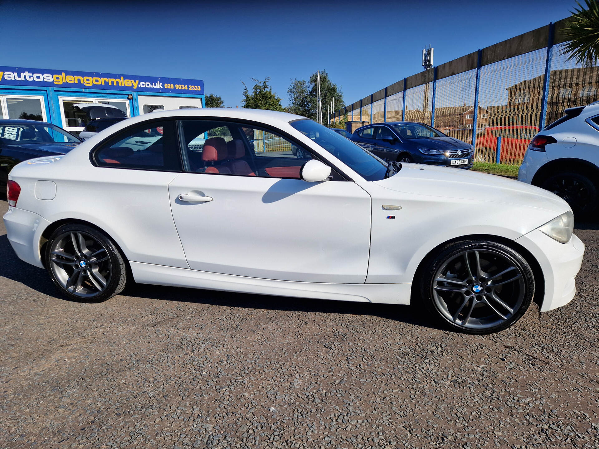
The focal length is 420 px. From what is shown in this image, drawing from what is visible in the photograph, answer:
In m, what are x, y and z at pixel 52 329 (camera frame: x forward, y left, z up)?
(3.04, 1.81, -0.77)

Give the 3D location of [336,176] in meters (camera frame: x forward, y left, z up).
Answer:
(2.88, -0.26, 0.34)

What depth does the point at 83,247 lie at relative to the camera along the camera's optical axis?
11.1 feet

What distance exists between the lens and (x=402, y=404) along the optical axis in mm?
2162

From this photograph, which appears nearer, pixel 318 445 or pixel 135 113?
pixel 318 445

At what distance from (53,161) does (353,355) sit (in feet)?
9.81

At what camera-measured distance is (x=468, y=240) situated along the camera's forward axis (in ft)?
8.95

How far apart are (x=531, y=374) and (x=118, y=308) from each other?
2988 mm

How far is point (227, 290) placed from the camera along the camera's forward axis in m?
3.14

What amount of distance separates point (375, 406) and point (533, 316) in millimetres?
1676

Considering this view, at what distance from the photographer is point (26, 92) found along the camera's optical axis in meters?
18.5

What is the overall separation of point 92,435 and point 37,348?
1.12 m

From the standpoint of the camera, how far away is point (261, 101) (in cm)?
2958

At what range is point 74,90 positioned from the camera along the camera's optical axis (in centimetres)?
1973

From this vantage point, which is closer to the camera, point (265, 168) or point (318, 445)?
point (318, 445)

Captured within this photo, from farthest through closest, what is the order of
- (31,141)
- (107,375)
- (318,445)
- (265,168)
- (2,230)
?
1. (31,141)
2. (2,230)
3. (265,168)
4. (107,375)
5. (318,445)

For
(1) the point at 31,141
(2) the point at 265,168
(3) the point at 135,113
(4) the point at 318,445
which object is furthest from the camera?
(3) the point at 135,113

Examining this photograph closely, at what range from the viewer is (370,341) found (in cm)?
279

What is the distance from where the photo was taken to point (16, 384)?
7.77 ft

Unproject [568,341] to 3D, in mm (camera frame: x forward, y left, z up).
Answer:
(2738, -1775, -773)

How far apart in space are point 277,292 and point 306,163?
97 cm

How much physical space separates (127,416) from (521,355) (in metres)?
2.32

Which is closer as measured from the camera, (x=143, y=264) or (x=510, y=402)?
(x=510, y=402)
